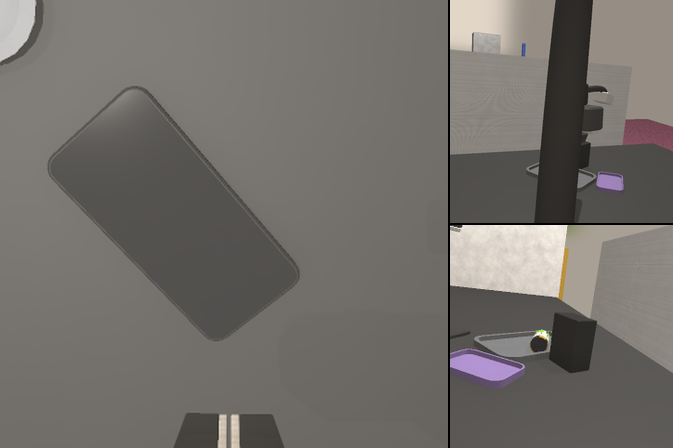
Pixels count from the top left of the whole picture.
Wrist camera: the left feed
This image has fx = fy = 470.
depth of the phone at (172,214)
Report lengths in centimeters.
26.1
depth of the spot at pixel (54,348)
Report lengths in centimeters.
29.0
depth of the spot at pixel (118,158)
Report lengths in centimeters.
25.1
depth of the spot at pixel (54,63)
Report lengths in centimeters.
24.4
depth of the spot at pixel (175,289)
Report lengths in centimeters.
27.4
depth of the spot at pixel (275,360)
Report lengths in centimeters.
30.0
